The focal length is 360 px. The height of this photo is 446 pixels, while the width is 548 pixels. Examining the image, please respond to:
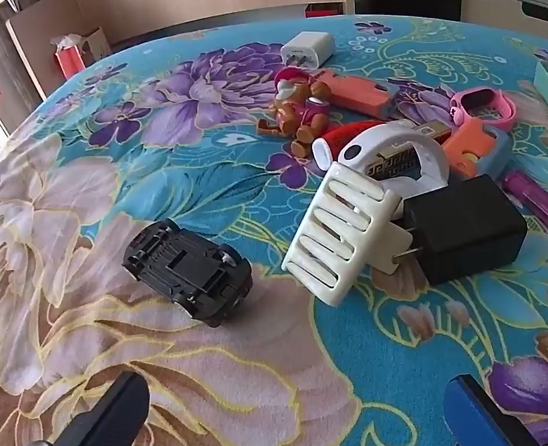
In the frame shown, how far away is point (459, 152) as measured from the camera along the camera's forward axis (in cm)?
18.8

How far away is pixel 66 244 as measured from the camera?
0.705 ft

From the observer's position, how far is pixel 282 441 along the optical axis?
118mm

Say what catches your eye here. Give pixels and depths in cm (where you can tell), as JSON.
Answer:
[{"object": "black toy car", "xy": [189, 271], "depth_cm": 15.1}, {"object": "white ring", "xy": [403, 153]}, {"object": "black charger", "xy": [466, 228], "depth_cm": 14.2}]

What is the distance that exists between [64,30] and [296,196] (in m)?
1.639

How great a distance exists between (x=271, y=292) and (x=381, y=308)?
0.167 feet

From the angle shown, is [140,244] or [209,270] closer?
[209,270]

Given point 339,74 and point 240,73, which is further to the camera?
point 240,73

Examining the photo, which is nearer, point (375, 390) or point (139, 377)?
point (139, 377)

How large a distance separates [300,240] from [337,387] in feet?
0.201

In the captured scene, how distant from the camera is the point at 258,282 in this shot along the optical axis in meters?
0.168

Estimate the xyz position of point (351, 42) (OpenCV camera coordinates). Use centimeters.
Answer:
(8.4, -20.8, 36.2)

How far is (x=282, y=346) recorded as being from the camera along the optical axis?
144 millimetres

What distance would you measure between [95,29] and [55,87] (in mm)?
290

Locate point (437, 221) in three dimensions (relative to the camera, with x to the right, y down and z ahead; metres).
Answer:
(0.073, -0.002, 0.149)

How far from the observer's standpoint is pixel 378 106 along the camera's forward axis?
24.5 cm

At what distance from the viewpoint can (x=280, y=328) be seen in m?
0.150

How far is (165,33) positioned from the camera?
60.87 inches
